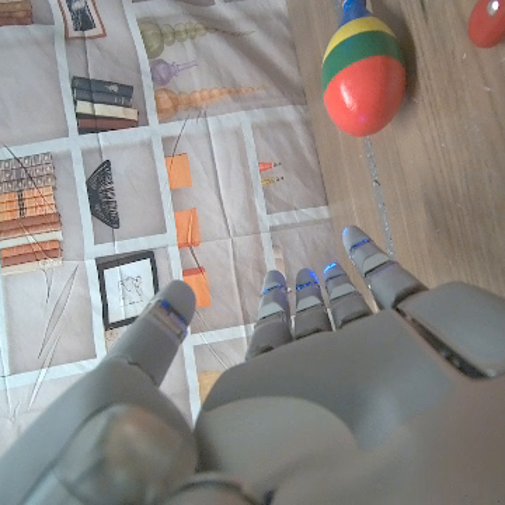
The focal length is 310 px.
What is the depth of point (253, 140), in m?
0.556
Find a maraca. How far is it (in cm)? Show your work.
Pixel: (365, 56)
Edges: (321, 68), (403, 68)
Size in the image = 403 - 321 = 82 px
True size ≈ 5.1 cm
Depth = focal length * true size / size in the image = 310 * 5.1 / 82 = 19.3 cm
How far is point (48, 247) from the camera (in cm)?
52.3
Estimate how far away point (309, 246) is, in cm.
55.0
